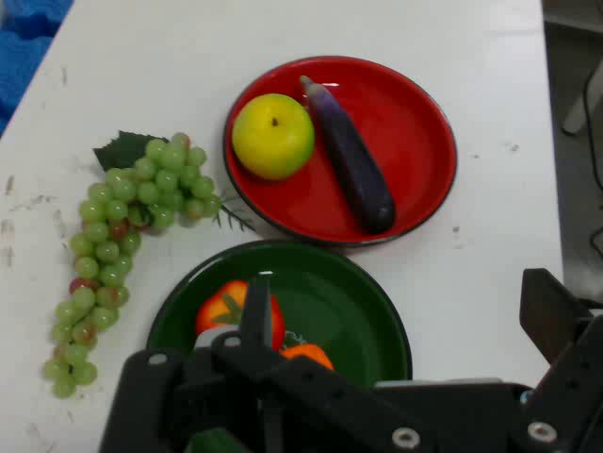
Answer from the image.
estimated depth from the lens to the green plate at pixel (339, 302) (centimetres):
52
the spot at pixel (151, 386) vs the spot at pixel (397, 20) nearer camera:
spot at pixel (151, 386)
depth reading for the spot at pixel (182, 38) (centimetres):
69
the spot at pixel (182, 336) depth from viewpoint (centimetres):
50
